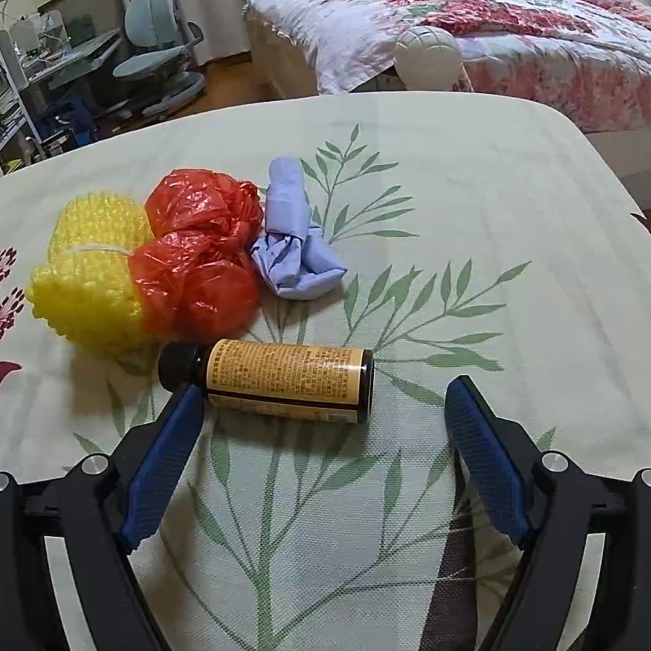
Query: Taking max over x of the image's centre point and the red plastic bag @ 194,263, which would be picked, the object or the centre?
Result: the centre
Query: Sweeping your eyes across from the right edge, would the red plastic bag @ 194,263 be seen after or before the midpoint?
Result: after
